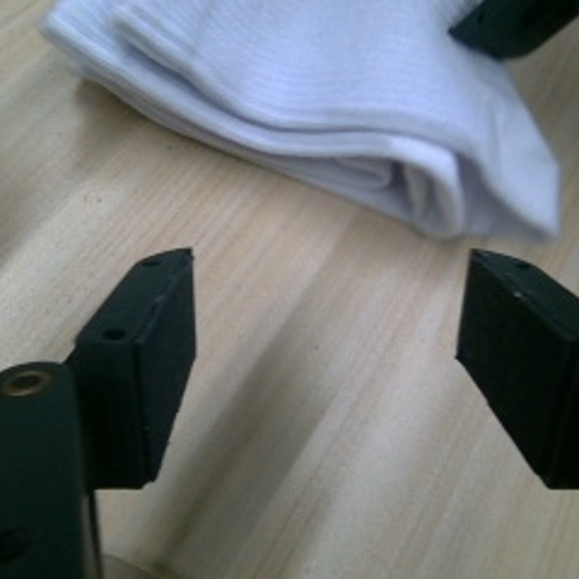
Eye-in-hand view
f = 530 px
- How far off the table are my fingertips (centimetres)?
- 3.5 cm.
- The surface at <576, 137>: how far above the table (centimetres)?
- 0.0 cm.
